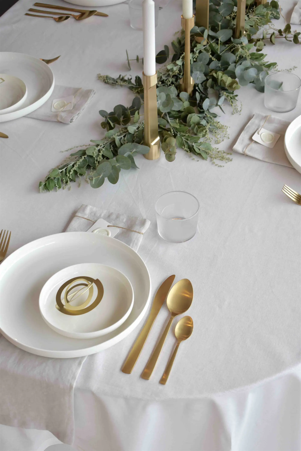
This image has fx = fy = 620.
In the depth comparison of the gold candlestick holder at (151, 117) and the white salad plate at (95, 317), the closer one is the white salad plate.
Checking point (212, 187) against the gold knife at (147, 325), the farther from the camera turns out to be point (212, 187).
Comparing how far point (291, 296) and point (92, 159) are from the camera, the nearer is point (291, 296).
The gold dinner spoon at (175, 309) is at a depth of 107.1 centimetres.
